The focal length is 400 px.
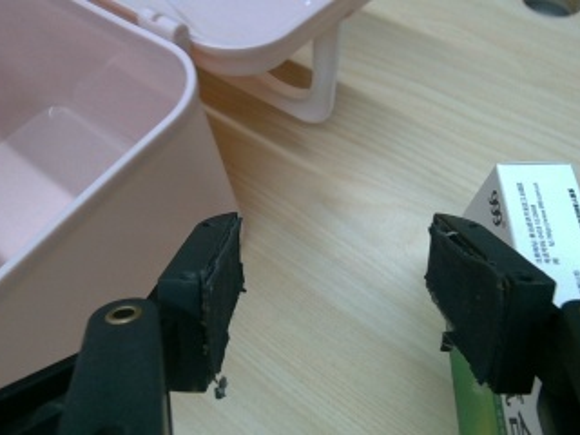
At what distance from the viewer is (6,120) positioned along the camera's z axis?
0.292 m

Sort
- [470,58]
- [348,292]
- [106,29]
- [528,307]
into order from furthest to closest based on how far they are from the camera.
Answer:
[470,58] → [348,292] → [106,29] → [528,307]

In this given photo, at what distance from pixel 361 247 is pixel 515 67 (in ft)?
0.638

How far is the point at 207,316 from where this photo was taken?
0.239 feet

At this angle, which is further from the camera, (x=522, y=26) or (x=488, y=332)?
(x=522, y=26)

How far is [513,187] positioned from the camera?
0.146 metres

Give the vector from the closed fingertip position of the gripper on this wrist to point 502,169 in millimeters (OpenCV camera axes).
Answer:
(71, -25, 38)

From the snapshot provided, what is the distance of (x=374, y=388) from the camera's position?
20.3 cm

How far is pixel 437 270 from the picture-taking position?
93 millimetres

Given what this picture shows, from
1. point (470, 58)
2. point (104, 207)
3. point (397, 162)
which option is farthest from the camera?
point (470, 58)

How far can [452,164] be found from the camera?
0.261 metres

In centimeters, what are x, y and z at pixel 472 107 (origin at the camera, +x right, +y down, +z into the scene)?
(13.3, -8.0, 28.2)

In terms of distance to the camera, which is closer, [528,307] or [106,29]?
[528,307]

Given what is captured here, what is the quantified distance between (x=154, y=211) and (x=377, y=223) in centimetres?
14.4

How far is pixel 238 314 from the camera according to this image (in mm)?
227

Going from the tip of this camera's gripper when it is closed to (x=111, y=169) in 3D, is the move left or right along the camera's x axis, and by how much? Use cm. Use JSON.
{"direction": "left", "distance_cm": 6.6}

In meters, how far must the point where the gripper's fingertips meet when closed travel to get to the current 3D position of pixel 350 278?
0.125

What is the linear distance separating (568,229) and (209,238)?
0.126 meters

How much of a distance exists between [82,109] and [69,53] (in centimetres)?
8.4

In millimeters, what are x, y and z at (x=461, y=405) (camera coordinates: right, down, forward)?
(84, 91, 189)

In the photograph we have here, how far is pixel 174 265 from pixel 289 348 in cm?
15.5

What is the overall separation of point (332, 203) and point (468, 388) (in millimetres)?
128

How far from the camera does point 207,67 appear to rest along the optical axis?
160mm

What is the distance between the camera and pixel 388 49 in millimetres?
315

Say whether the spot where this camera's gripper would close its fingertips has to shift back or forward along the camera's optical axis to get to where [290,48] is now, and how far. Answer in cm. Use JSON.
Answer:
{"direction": "forward", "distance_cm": 5.2}

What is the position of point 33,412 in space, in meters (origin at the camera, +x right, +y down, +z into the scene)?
(-0.039, 0.030, 0.061)

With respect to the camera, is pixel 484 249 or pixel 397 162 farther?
pixel 397 162
